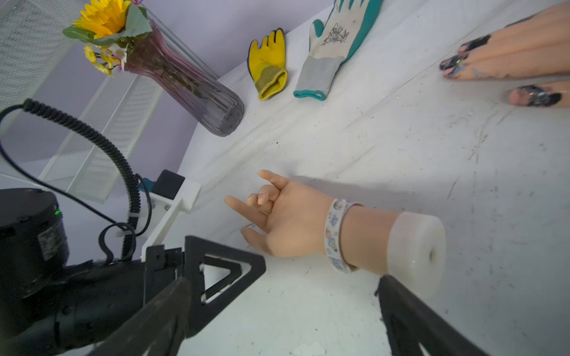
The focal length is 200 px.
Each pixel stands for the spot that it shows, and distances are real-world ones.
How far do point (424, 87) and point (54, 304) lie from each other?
1.253ft

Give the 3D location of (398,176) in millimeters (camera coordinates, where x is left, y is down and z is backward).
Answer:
(-119, 2, -202)

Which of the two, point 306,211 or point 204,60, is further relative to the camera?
point 204,60

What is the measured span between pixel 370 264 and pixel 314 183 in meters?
0.132

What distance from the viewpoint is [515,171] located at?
15.1 cm

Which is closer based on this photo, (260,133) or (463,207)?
(463,207)

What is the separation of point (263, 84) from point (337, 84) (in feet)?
0.511

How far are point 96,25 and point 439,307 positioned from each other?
0.479 metres

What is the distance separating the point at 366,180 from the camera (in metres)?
0.222

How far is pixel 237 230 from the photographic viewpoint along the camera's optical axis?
0.321 meters

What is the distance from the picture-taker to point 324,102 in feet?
1.027

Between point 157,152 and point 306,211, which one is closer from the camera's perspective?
point 306,211

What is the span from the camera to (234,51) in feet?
2.037

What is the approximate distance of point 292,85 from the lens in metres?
0.387

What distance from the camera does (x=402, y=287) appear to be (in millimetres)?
81

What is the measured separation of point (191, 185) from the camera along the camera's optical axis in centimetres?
23.2

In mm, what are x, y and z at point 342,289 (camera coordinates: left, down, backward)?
(-59, 105, -193)
